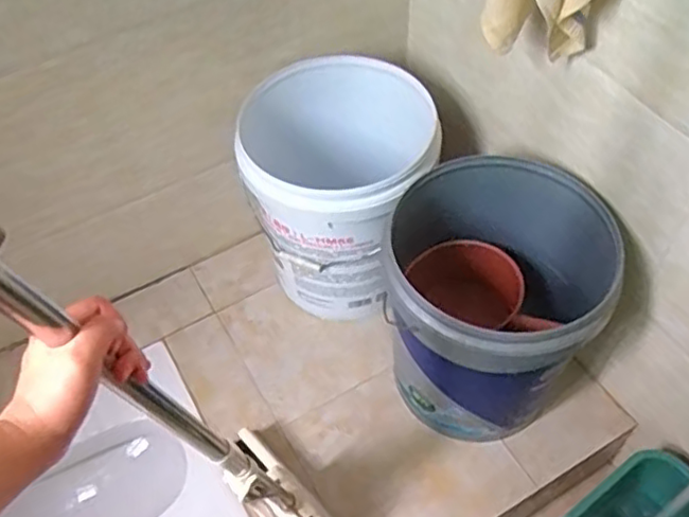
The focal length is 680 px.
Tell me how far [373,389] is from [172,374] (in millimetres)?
349

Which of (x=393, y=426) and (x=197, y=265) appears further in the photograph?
(x=197, y=265)

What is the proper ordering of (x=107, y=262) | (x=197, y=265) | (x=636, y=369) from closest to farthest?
1. (x=636, y=369)
2. (x=107, y=262)
3. (x=197, y=265)

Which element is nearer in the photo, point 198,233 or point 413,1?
point 413,1

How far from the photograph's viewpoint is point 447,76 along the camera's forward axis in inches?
44.43

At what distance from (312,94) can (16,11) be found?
448 millimetres

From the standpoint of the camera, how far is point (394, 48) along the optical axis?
46.98 inches

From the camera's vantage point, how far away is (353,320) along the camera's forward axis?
1.218m

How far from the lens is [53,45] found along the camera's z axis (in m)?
0.860

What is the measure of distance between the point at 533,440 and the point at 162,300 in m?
0.697

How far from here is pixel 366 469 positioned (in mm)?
1057

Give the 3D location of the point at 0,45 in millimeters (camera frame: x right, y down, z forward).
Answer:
(-419, -260, 826)

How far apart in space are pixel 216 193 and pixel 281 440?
17.03 inches

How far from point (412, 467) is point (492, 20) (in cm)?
66.4

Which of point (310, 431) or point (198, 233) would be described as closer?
point (310, 431)

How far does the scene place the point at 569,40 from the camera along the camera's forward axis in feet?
2.664

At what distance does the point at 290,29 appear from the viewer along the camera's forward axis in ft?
3.484

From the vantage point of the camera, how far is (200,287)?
1270 millimetres

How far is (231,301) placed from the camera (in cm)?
124.2

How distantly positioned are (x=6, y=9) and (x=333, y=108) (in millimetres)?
515

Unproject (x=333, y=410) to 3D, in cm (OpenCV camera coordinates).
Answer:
(-1.8, 25.0, 111.7)

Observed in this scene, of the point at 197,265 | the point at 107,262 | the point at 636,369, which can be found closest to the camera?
the point at 636,369

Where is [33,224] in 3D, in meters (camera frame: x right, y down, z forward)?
(-0.471, -0.052, 1.026)
